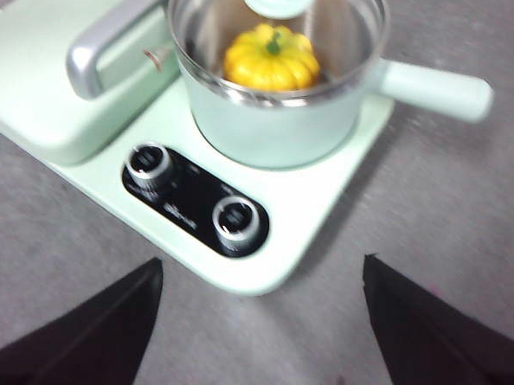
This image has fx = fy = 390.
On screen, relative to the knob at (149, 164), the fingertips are lower.
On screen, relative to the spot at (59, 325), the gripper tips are higher.
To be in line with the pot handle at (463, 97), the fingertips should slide 144 millimetres to the right.
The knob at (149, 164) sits 203 millimetres from the gripper's fingertips.
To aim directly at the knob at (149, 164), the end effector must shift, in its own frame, down.
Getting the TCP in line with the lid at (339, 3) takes 61 millimetres to the right and 87 millimetres up.
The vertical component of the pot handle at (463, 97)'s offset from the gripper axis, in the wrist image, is 23 millimetres up.
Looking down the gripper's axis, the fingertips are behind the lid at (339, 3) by 230 millimetres.
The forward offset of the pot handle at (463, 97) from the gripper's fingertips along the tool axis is 178 millimetres.
